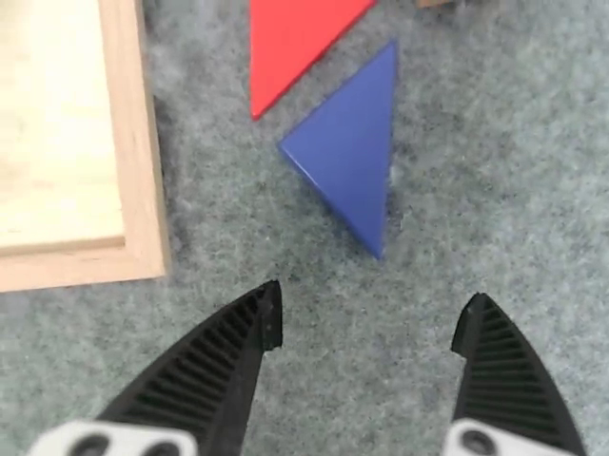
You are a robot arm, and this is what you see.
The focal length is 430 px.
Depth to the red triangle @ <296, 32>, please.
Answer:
~5.0 in.
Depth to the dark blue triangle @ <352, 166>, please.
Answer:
~5.2 in.
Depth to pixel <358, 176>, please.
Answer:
~5.2 in.
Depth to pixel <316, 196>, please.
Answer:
~5.5 in.
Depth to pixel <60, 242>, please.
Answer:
~5.2 in.
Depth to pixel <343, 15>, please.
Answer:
~5.0 in.
